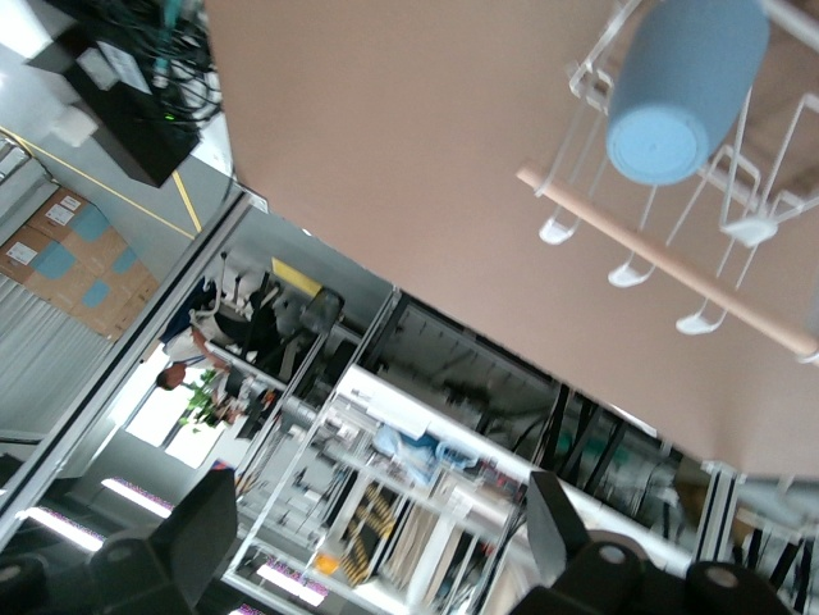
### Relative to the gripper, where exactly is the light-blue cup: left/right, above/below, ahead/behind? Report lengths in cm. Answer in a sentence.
The fingertips will meet the light-blue cup after a gripper-frame move of 15.8 cm right, 18.9 cm up and 11.0 cm forward.

